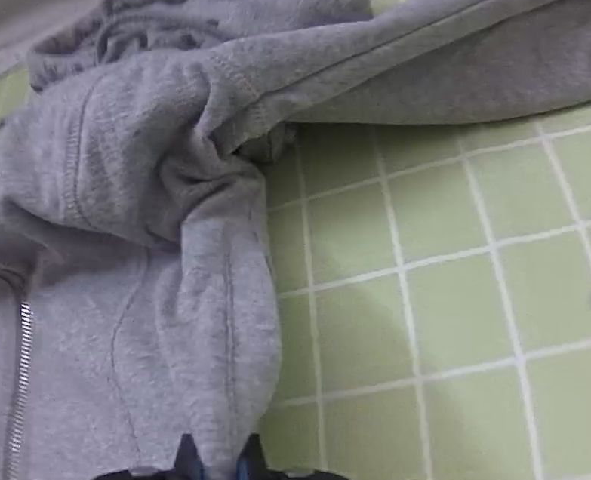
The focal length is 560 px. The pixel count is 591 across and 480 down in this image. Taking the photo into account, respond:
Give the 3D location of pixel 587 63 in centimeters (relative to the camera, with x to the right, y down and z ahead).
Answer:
(13.4, -8.3, 22.3)

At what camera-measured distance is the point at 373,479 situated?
187 millimetres

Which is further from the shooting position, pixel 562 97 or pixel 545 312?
pixel 562 97

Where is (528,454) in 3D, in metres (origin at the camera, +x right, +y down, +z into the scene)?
(0.082, 0.070, 0.172)

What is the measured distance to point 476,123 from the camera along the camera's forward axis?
24.7 cm

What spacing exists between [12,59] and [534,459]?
0.54 metres

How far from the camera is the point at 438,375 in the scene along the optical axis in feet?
0.65

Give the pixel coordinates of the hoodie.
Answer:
(77, 268)

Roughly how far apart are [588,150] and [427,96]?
75 mm

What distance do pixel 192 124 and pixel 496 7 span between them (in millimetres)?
131

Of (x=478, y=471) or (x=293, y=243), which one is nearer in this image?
(x=478, y=471)

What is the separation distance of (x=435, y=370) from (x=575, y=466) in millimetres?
64

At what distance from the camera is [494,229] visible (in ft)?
0.72

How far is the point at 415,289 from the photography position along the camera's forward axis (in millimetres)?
219

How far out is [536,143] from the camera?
23.2cm

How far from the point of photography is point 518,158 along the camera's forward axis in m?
0.23

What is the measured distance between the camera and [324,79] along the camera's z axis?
0.21 metres

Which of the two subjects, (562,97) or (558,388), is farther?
(562,97)
